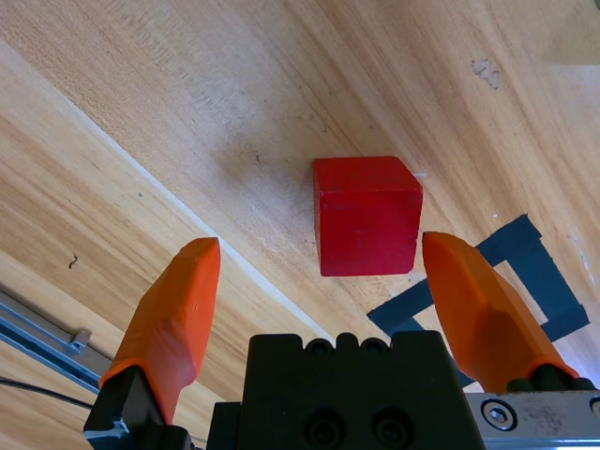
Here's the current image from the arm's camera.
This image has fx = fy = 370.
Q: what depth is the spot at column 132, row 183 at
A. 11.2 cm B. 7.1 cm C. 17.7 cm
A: C
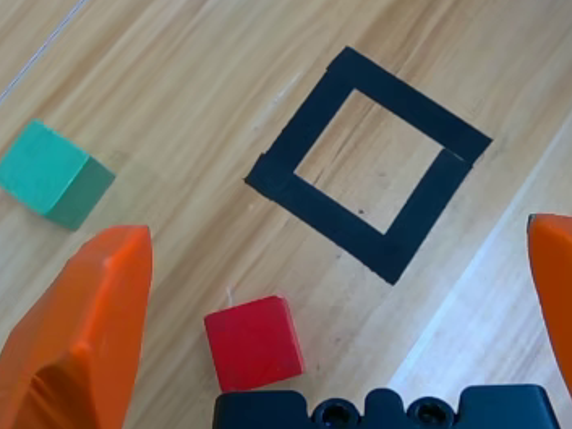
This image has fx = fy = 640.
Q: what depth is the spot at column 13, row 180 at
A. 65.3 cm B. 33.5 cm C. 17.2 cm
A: B
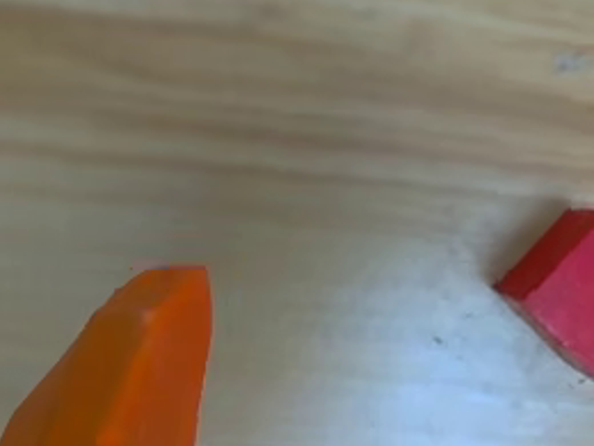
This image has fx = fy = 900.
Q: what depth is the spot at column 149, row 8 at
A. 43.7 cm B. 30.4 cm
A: B
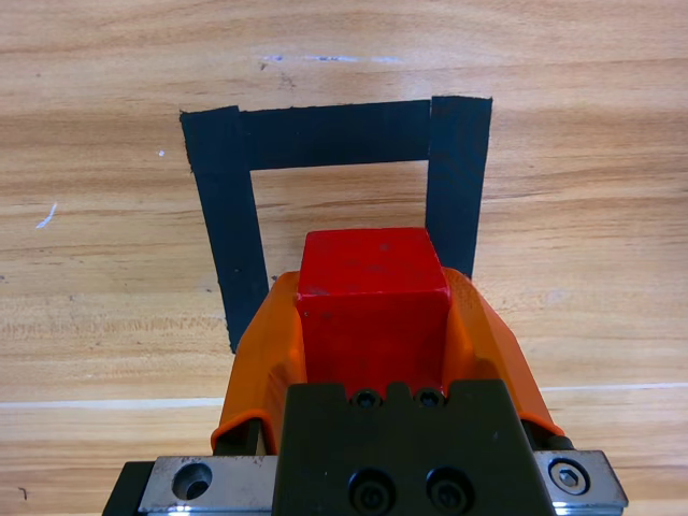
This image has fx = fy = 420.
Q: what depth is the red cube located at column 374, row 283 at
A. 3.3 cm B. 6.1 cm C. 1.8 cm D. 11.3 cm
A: D
